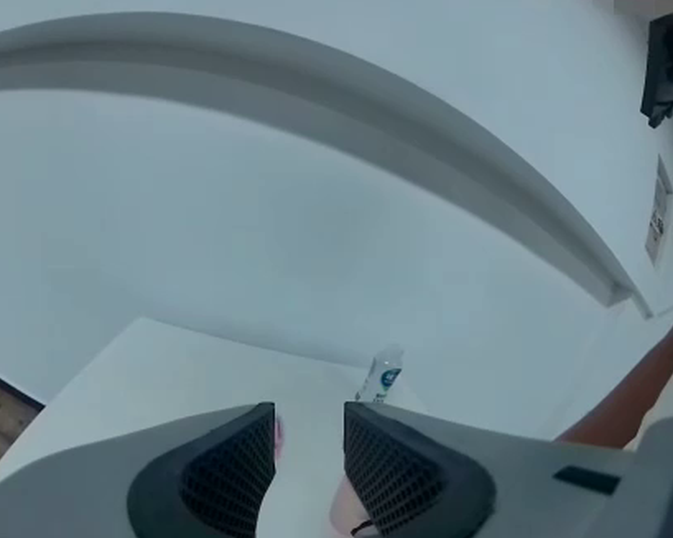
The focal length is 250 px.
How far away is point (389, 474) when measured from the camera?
7.0cm

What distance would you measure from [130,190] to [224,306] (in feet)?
1.354

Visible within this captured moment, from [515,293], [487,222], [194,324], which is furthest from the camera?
[515,293]

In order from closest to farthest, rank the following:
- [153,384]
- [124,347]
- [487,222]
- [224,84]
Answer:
[153,384] < [124,347] < [224,84] < [487,222]

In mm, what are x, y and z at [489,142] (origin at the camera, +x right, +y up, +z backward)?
(395, 326, -560)

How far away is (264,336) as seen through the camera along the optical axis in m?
0.679

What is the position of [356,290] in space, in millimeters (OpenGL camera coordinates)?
(57, -60, -703)

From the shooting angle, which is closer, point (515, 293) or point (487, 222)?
point (487, 222)

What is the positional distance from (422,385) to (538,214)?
761 mm

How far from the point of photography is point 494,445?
0.187 ft

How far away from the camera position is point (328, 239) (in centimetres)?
65.6

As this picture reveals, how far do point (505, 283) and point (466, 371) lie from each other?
36.0 centimetres

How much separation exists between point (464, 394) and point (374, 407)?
1.053 metres

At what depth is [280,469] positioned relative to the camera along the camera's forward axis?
0.324 metres

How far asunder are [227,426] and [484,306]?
931 millimetres

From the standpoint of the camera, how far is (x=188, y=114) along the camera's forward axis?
515 millimetres

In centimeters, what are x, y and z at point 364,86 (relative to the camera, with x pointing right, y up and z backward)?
(7.3, 43.8, -52.8)

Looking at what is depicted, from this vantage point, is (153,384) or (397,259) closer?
(153,384)

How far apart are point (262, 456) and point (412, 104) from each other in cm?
69.7

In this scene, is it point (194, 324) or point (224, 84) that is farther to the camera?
point (194, 324)

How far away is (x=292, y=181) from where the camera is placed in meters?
0.606

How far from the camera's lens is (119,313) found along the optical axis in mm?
578

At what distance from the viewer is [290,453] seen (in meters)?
0.362
